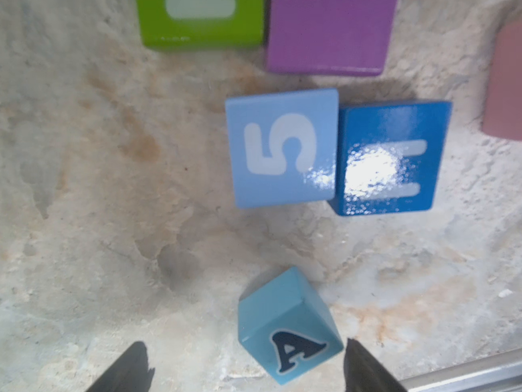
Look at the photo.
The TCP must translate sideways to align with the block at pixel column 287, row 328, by 1.3 cm to the right.
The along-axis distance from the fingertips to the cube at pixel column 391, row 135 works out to 0.8 cm.
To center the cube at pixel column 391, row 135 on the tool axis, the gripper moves 3.8 cm to the right and 6.9 cm up.
